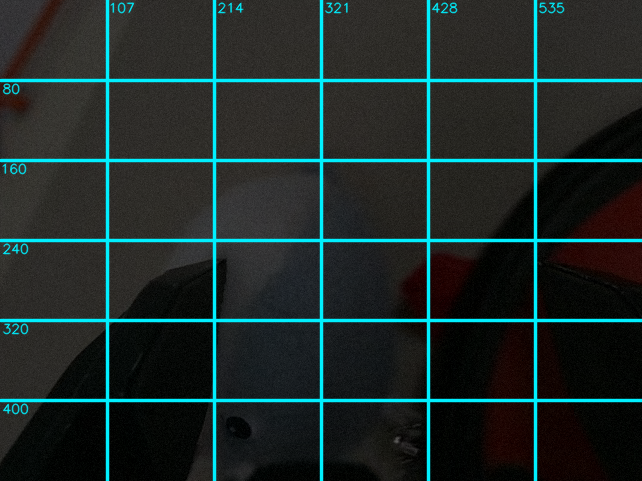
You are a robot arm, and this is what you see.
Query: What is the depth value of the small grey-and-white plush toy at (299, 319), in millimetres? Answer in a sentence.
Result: The depth is 101 mm.
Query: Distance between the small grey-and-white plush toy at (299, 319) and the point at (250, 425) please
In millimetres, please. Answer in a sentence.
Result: They're about 24 mm apart.
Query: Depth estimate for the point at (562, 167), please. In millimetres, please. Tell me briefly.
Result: Roughly 119 mm.
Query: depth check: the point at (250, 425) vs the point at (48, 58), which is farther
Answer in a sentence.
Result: I think the point at (48, 58).
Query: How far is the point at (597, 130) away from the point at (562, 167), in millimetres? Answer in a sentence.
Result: I get 23 mm.
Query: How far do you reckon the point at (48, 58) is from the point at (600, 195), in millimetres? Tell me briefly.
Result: About 508 mm, straight-line.
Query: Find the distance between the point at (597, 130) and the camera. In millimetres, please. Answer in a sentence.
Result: Its depth is about 129 mm.
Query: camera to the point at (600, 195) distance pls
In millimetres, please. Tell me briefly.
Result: Looks like 114 mm.
